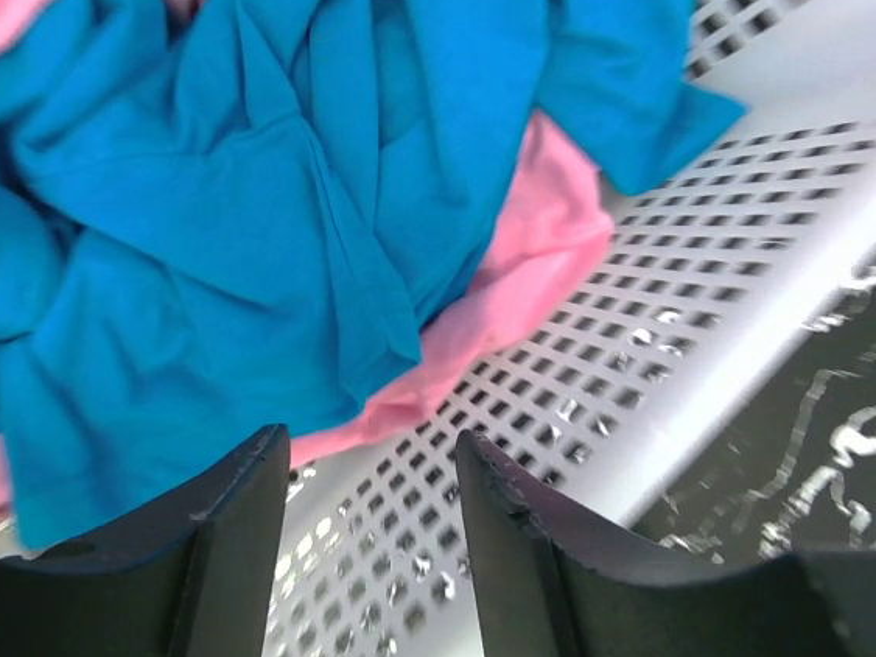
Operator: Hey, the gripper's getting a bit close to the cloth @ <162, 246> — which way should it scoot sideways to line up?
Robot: Left.
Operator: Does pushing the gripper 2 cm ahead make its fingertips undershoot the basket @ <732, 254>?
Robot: Yes.
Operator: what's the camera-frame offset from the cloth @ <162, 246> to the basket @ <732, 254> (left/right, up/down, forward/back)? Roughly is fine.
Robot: 16 cm right, 0 cm down and 1 cm forward.
